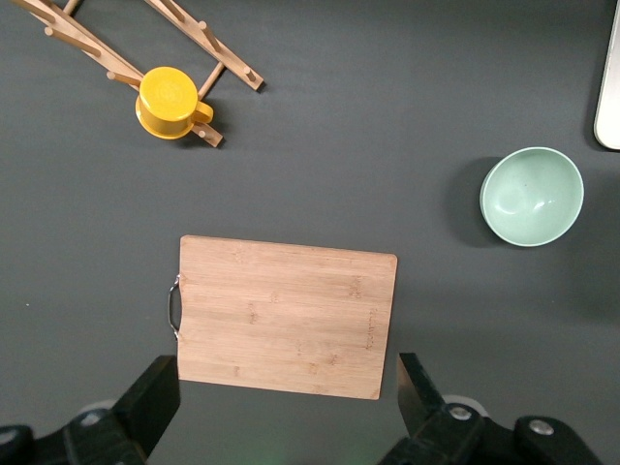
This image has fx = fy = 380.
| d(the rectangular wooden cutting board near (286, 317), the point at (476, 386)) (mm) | 329 |
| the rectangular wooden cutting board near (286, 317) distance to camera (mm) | 586 |
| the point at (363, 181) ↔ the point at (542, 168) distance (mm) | 250 |
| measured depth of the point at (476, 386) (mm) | 605 |
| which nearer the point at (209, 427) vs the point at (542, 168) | point at (542, 168) |
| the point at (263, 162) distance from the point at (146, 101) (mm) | 179 |
